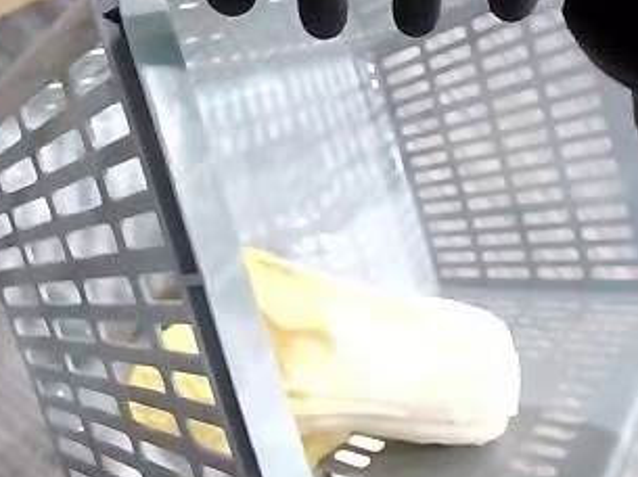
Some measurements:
Of point x=404, y=105 and point x=141, y=59, the one with the larger depth is point x=404, y=105.
Seen from the camera, of point x=429, y=128 and point x=463, y=457 the further one is point x=429, y=128.
From where the picture was taken, point x=327, y=76 is about 44.8 centimetres away.
